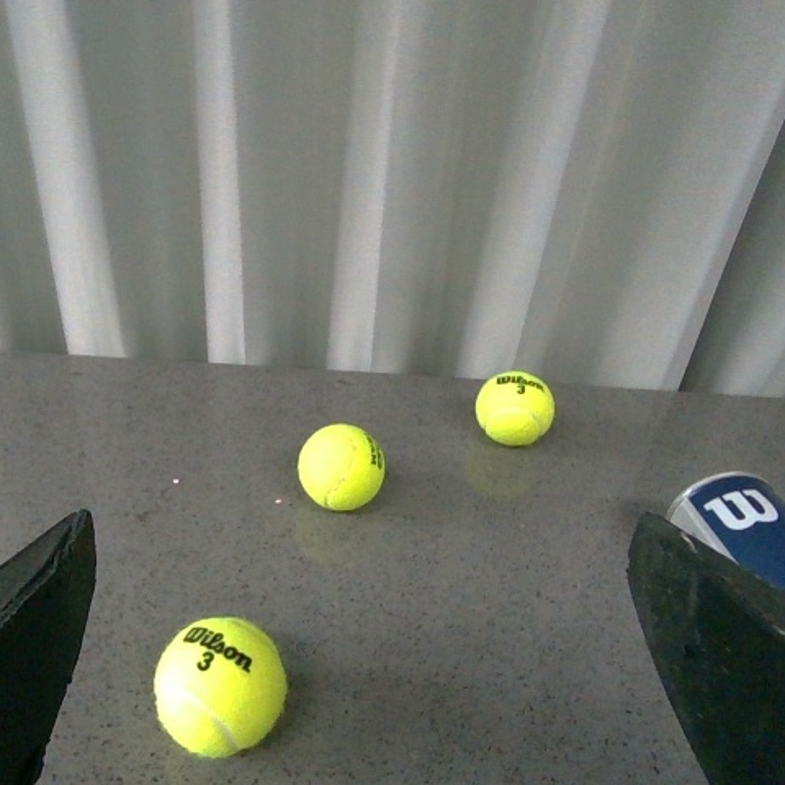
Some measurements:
axial distance tip to the can at (x=731, y=511): 21 centimetres.
the can at (x=731, y=511) side-to-side offset: Right 24 centimetres.
